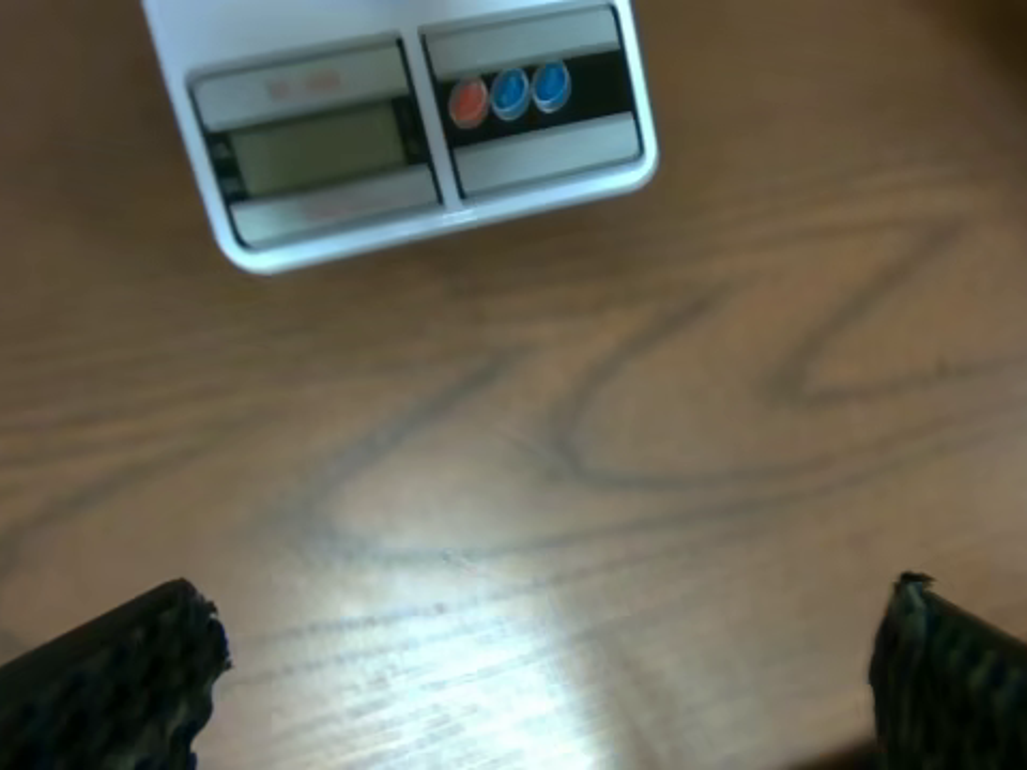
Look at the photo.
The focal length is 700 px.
Looking at this photo, which side of the display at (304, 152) holds the blue button at (510, 99), left or right? -> Right.
In standard image pixel coordinates, would the check x(the display) < x(the blue button at (510, 99)) pass? -> Yes.
